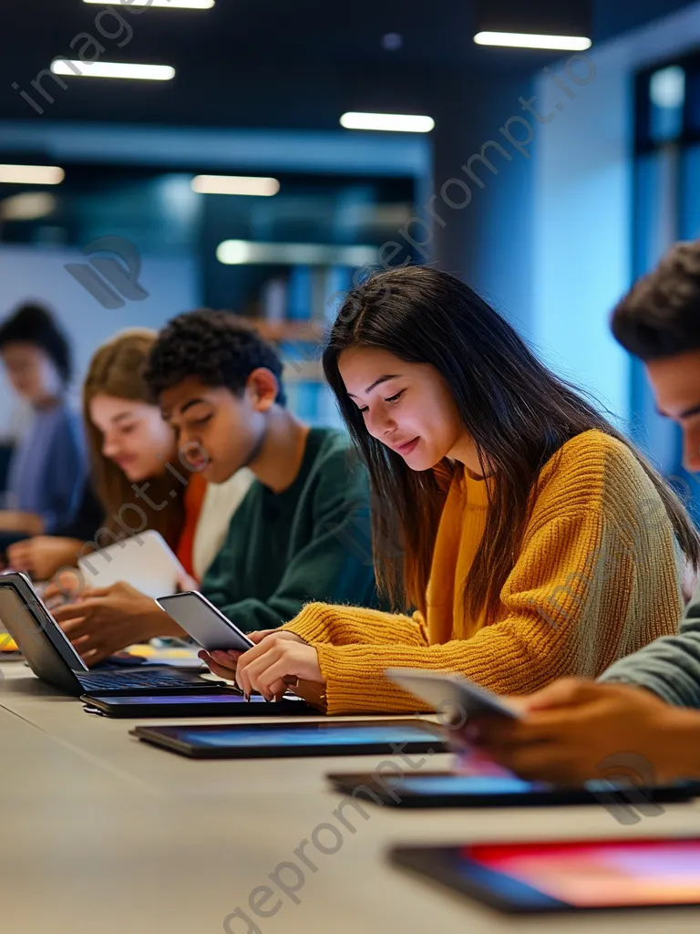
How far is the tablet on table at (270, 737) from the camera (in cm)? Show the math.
Endpoints: (140, 741), (444, 733)
Physical span ≈ 37.0 cm
Span in the image = sqrt((444 - 140)^2 + (741 - 733)^2) = 304 px
Focal length ≈ 1480 px
Depth = focal length * physical span / span in the image = 1480 * 37.0 / 304 = 180.1 cm
